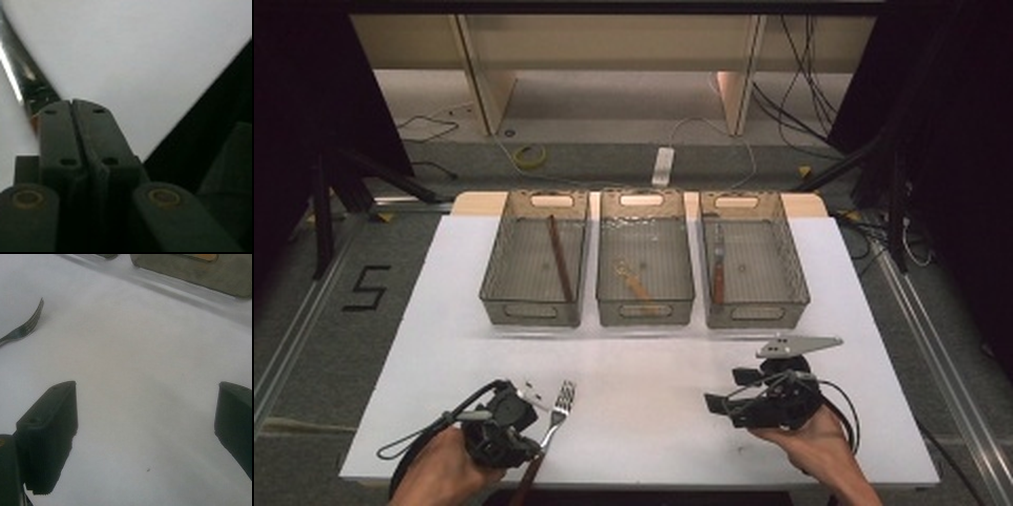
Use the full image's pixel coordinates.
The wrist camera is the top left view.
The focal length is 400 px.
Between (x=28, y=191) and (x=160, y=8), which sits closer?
(x=28, y=191)

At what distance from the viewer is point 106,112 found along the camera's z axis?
0.105 metres

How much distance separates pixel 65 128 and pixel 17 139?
4.2 centimetres

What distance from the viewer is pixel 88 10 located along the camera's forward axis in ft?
0.442

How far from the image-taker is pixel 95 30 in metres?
0.136

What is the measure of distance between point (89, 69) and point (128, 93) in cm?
1.6

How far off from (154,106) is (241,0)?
49 mm

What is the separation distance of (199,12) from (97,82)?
44 millimetres

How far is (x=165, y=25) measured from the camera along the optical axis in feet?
0.470

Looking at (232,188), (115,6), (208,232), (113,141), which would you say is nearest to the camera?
(208,232)

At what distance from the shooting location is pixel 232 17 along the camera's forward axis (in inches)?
5.93

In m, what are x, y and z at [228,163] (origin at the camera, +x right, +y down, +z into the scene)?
(0.049, 0.019, 0.217)

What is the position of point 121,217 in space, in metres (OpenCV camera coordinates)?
(-0.001, 0.018, 0.081)

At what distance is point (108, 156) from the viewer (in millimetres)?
83

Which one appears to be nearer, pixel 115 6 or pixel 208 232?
pixel 208 232

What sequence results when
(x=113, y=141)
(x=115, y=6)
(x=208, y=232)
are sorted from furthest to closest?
(x=115, y=6) → (x=113, y=141) → (x=208, y=232)

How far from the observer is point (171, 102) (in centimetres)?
14.5

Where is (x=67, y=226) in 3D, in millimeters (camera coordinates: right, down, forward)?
(-12, 20, 79)

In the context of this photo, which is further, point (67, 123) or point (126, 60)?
point (126, 60)

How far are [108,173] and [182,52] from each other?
79 millimetres

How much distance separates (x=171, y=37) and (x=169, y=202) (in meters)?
0.083

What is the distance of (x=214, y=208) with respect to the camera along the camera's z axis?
215 millimetres

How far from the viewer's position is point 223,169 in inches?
8.53
